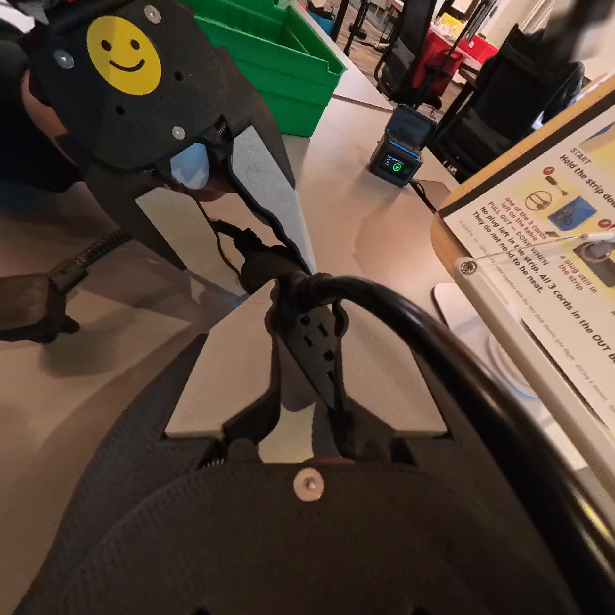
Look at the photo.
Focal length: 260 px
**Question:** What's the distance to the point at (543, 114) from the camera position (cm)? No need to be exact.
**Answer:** 149

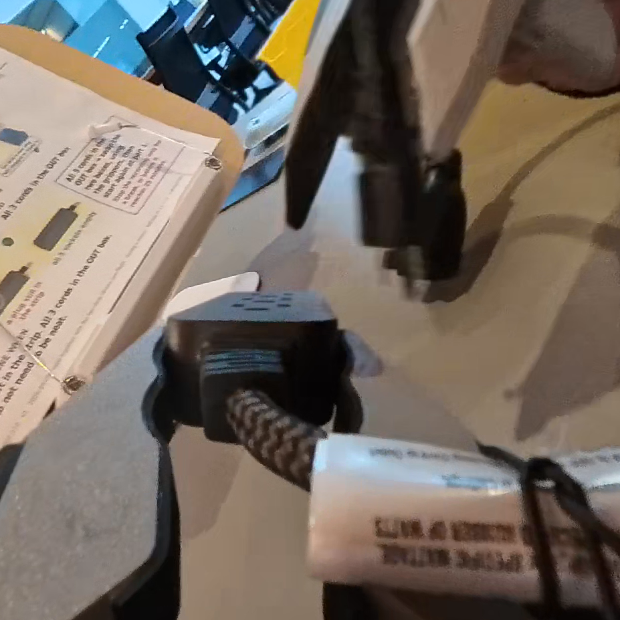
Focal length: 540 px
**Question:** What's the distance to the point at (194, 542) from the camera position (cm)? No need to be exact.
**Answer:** 27

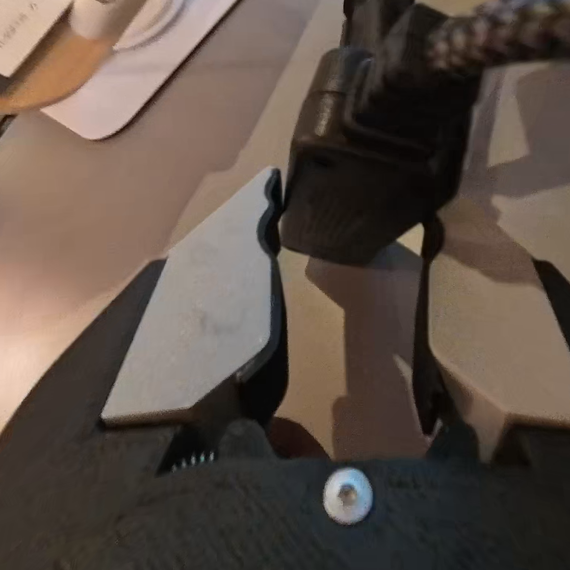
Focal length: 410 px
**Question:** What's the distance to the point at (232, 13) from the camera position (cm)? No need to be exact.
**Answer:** 30

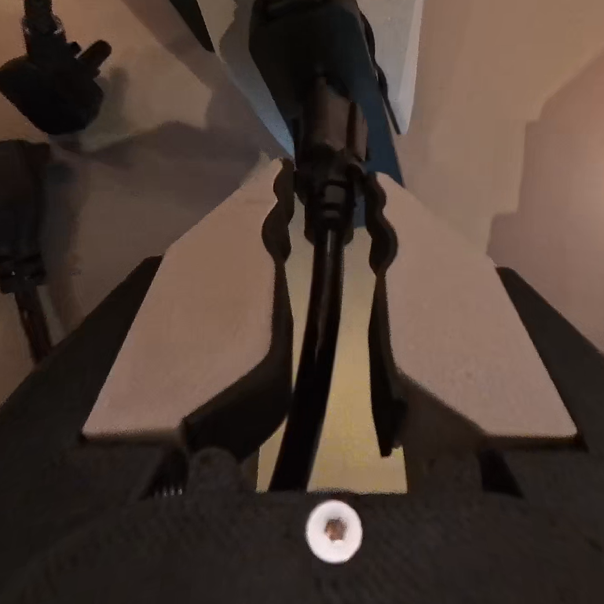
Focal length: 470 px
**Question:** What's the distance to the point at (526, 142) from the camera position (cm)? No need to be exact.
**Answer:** 26

